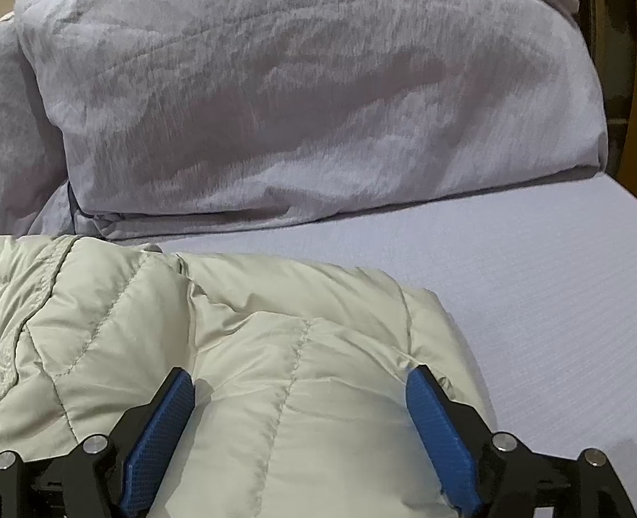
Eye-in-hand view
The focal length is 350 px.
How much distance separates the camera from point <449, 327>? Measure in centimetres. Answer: Around 13.8 centimetres.
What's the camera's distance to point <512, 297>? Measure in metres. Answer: 0.188 metres or so.
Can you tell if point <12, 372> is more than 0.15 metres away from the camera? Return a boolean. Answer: false
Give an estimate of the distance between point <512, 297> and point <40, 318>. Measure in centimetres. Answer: That's roughly 24.2 centimetres.
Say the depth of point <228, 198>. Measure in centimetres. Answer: It's roughly 26.7 centimetres from the lens.
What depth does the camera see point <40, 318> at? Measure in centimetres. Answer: Approximately 10.3 centimetres.
